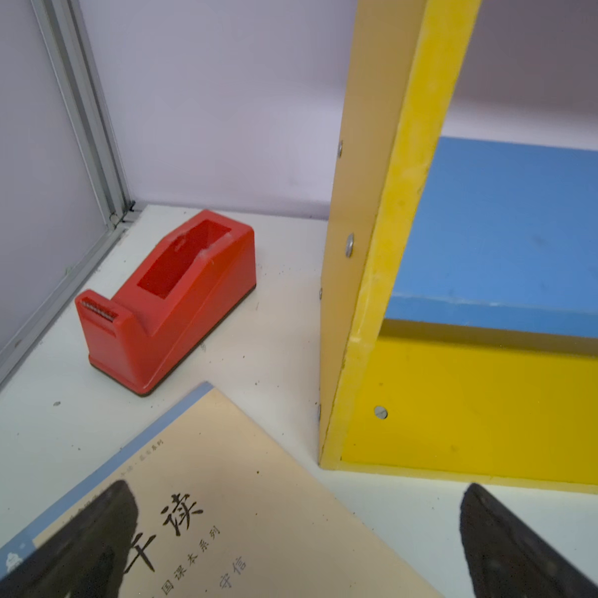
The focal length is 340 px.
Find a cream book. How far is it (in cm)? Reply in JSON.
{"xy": [243, 528], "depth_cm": 19.8}
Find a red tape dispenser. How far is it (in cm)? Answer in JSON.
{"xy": [193, 279], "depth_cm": 25.7}
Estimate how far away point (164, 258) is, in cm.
27.7
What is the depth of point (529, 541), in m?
0.072
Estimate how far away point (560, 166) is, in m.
0.233
